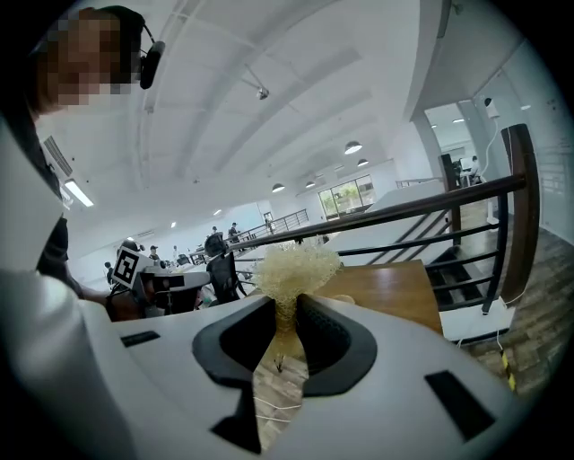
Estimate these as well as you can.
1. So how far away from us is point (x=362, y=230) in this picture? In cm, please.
207.5
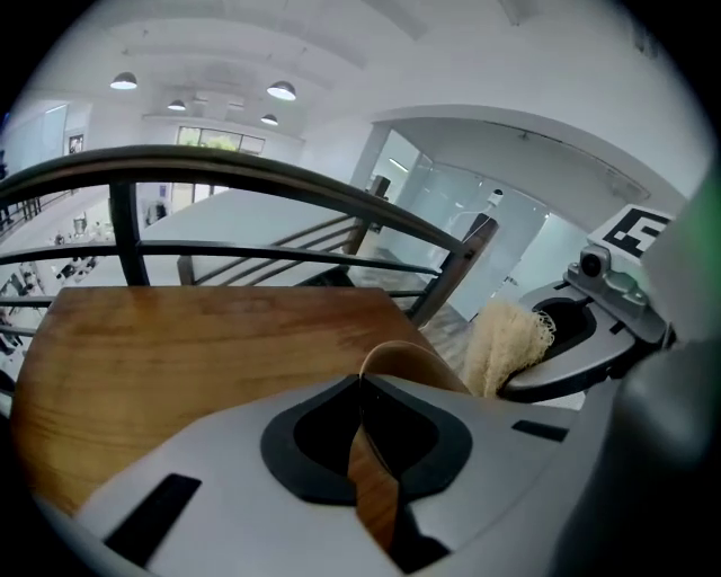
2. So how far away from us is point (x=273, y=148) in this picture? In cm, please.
374.1
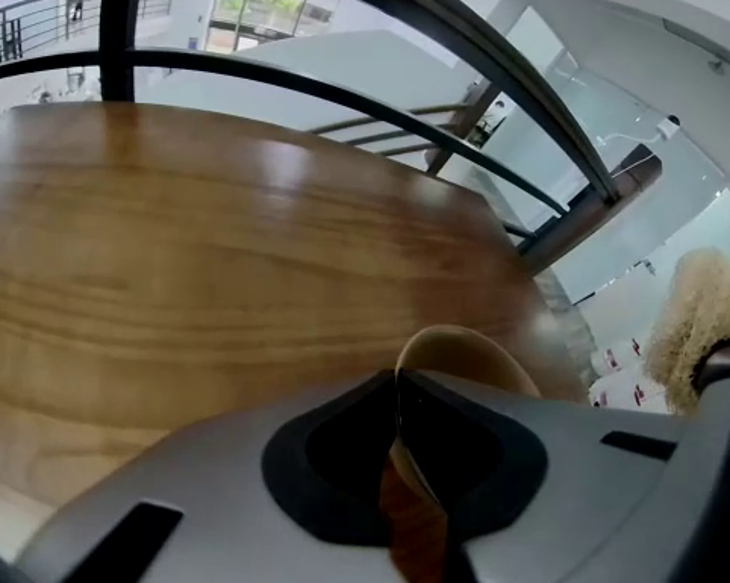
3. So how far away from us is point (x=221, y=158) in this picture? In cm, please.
21.0
